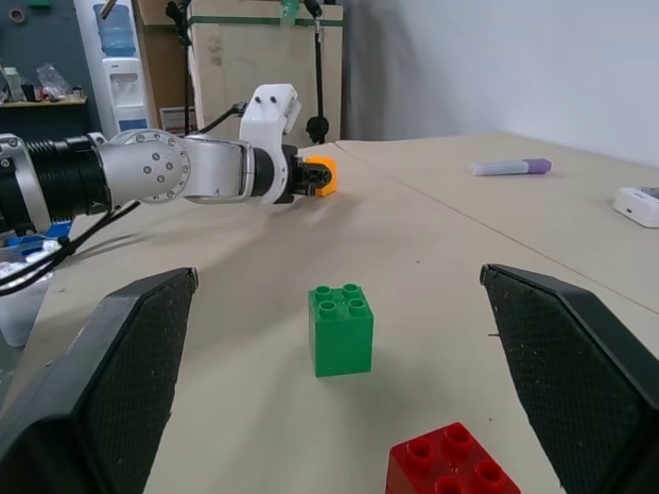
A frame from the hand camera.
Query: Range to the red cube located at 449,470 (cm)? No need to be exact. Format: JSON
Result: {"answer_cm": 14}
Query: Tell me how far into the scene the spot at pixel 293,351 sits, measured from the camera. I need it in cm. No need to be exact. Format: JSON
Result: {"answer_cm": 25}
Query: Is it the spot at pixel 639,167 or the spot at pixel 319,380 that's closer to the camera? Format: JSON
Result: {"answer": "spot at pixel 319,380"}
